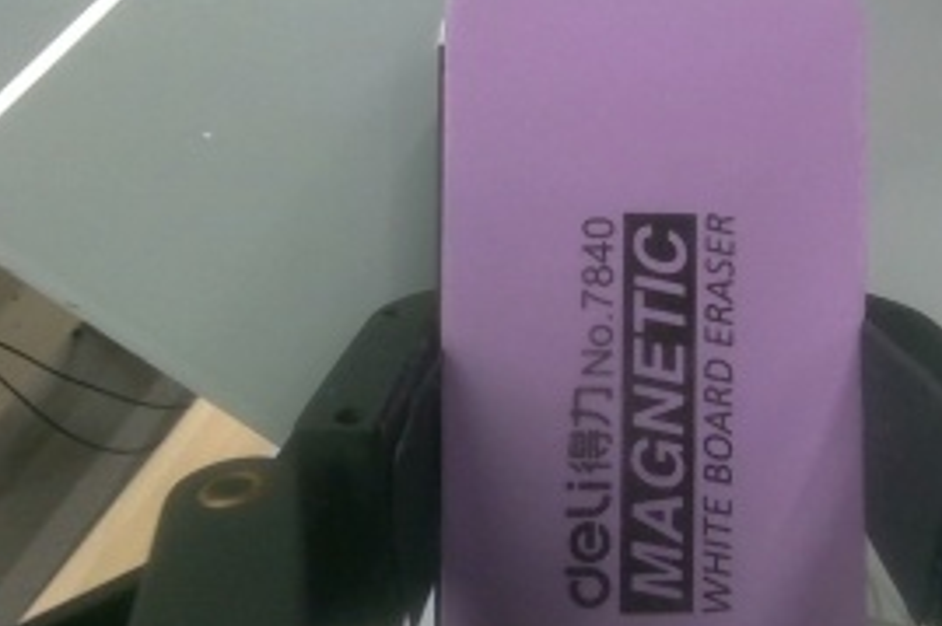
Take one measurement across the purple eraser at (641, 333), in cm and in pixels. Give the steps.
True size ≈ 4.8 cm
Opposite edges: (442, 333), (856, 333)
Size in the image = 856 - 442 = 414 px
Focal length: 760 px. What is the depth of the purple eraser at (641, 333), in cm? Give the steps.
Distance = focal length × true size / size in the image = 760 × 4.8 / 414 = 8.8 cm
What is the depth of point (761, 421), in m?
0.087
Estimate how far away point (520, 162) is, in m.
0.086
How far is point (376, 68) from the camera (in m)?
0.121
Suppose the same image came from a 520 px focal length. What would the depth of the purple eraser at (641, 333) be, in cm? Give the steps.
Distance = focal length × true size / size in the image = 520 × 4.8 / 414 = 6.0 cm
